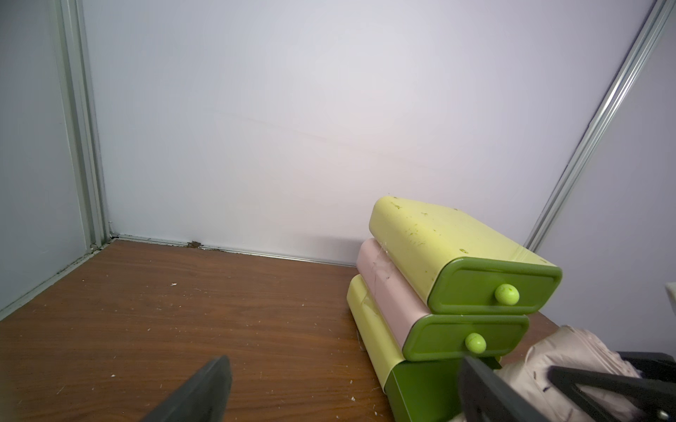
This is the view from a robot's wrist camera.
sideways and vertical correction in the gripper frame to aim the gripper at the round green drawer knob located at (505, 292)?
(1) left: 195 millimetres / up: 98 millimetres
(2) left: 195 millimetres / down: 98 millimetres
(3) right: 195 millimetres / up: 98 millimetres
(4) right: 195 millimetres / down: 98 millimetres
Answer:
4
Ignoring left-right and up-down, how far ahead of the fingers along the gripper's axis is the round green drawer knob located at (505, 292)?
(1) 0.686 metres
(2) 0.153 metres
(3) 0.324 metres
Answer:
2
